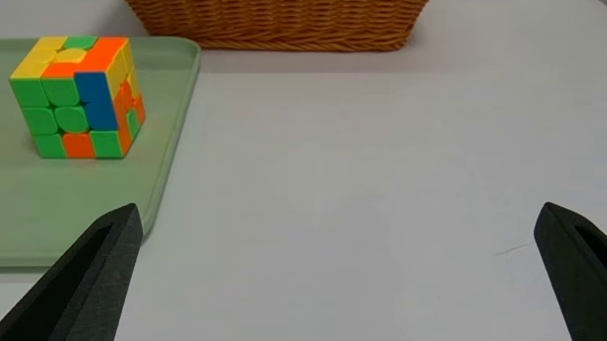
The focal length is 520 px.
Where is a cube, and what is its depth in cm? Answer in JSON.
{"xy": [73, 76], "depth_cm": 28.7}
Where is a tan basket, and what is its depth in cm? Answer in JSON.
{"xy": [243, 1], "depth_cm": 41.1}
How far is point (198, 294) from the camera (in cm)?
24.6
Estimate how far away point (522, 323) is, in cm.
23.3
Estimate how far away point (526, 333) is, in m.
0.23
